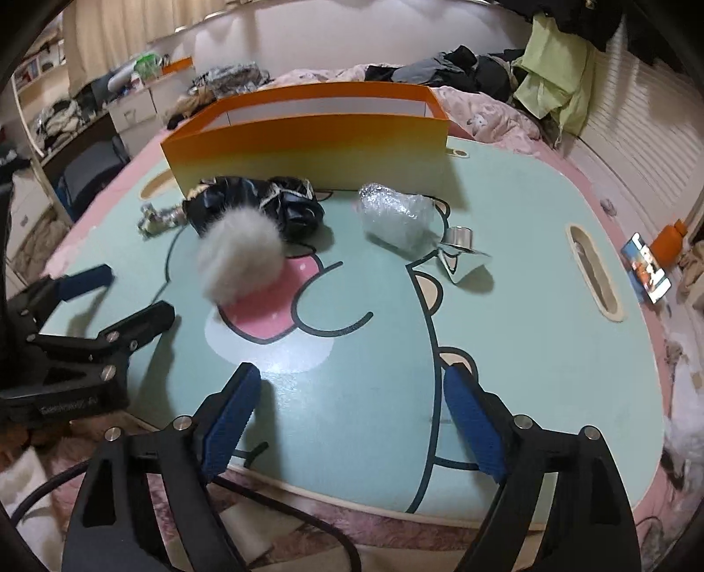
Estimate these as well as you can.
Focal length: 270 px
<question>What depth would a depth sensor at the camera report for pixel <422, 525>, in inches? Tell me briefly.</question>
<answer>Depth: 3.2 inches.</answer>
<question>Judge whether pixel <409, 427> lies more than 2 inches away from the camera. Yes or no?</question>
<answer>yes</answer>
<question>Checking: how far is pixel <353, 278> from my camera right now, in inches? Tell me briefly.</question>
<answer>Approximately 6.1 inches.</answer>
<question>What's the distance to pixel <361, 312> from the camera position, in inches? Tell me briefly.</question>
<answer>5.6 inches or so.</answer>
